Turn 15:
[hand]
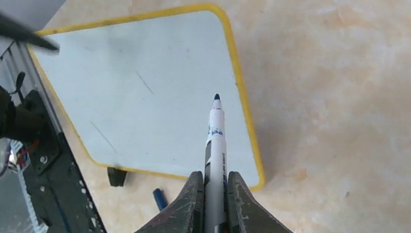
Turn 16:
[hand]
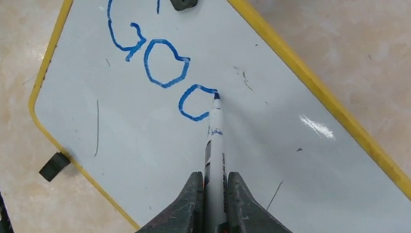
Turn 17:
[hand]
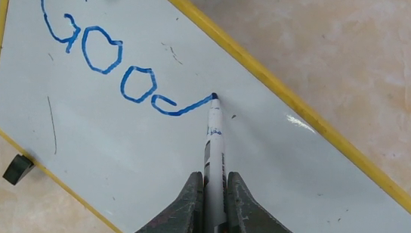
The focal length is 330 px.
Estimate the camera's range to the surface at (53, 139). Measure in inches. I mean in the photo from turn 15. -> 24.9
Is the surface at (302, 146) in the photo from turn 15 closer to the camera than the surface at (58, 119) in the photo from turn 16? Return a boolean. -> False
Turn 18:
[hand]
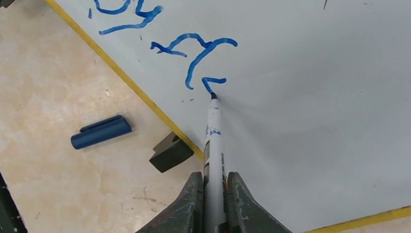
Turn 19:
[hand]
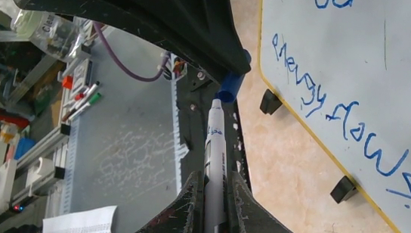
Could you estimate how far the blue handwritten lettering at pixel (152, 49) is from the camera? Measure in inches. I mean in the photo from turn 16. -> 7.7
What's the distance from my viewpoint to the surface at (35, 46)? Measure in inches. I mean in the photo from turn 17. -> 9.0
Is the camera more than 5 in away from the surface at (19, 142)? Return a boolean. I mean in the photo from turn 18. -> True
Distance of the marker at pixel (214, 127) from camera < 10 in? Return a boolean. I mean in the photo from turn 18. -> True
